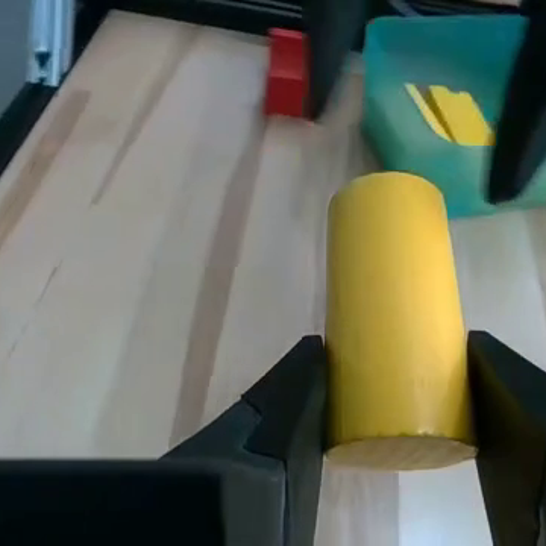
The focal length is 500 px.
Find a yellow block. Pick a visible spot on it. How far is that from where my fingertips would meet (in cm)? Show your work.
Where the fingertips would meet: at (379, 359), depth ~ 10.9 cm
Yellow block: at (395, 325), depth ~ 9.3 cm
Ahead = object depth - fingertip depth = 9.3 - 10.9 = -1.6 cm
Right of the fingertips ~ 0.1 cm
Down from the fingertips ~ -0.9 cm
Straight-line distance = sqrt(ahead**2 + right**2 + down**2) = sqrt((-1.6)**2 + 0.1**2 + (-0.9)**2) = 1.8 cm
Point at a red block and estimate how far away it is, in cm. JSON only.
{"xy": [287, 81], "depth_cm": 33.5}
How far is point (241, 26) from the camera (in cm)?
40.5
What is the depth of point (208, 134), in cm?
32.7
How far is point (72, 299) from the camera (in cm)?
24.2
